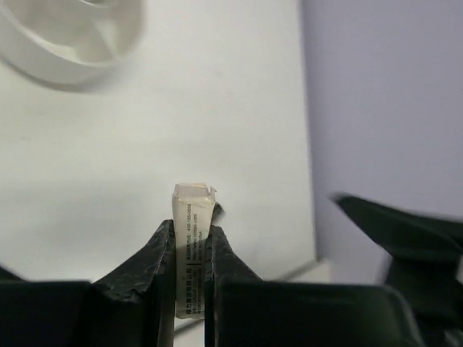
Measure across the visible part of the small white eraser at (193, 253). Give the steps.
Actual size ~ 5.7 cm
Opposite edges: (193, 184), (193, 318)
Apparent size = 318 - 184 = 134 px
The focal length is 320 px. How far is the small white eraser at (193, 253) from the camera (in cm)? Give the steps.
Distance from the camera = focal length * actual size / apparent size = 320 * 5.7 / 134 = 13.6 cm
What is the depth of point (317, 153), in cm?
77.9
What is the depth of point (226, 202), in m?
0.554
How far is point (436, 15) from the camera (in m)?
0.582
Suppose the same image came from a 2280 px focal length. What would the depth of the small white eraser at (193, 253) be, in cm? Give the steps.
Distance from the camera = focal length * actual size / apparent size = 2280 * 5.7 / 134 = 97.0 cm
